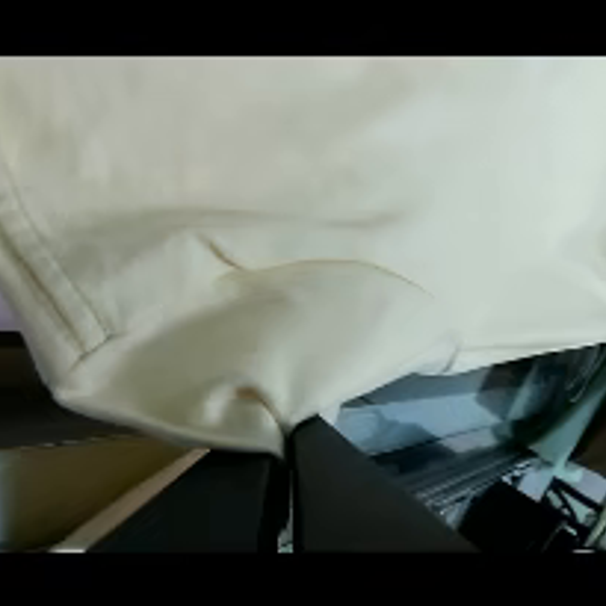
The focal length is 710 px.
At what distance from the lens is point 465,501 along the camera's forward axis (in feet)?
2.095

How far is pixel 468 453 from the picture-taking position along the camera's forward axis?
63.6cm

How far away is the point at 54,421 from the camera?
22.1cm

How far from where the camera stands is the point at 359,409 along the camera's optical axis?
39.8 cm

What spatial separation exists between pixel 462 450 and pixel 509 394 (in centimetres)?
7.2

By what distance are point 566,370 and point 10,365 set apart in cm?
67.7

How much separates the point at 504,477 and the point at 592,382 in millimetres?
172

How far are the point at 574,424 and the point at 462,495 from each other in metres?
0.249

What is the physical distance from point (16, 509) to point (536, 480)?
74.2 centimetres

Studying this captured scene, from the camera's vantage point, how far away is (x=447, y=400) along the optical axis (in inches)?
20.26

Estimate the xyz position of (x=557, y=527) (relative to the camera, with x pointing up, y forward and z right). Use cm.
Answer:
(-20.4, 64.6, 23.0)

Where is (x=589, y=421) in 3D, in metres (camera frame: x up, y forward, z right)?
(-0.135, 0.815, 0.326)

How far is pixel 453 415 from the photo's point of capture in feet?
1.785

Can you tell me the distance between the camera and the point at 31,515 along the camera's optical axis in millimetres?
233

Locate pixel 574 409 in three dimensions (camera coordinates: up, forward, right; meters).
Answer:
(-0.119, 0.800, 0.304)

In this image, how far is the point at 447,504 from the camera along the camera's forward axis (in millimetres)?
599

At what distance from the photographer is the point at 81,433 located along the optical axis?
232 millimetres
